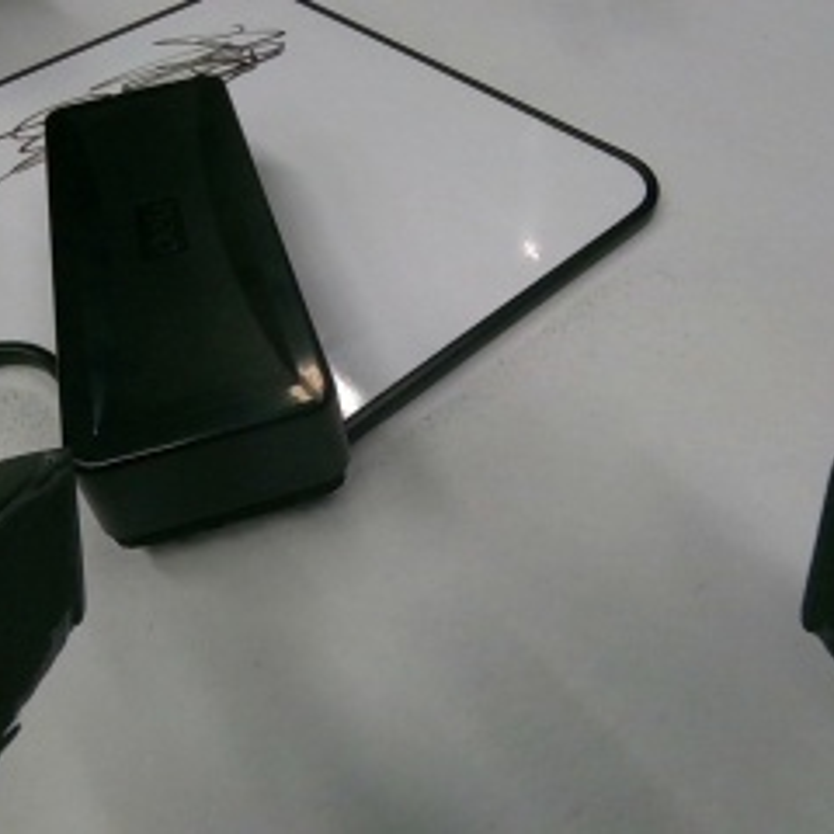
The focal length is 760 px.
Does the black eraser at (203, 425) fit in 3.5 centimeters of space side to side? Return a boolean.
false
Which one is farther, camera-wise: the black eraser at (203, 425) or the scribble at (227, 53)? Answer in a sentence.
The farther one is the scribble.
What's the straight distance from the scribble at (227, 53) over to the black eraser at (203, 425)? Roughly is fine. Tell me briefly.
Just about 19 centimeters.
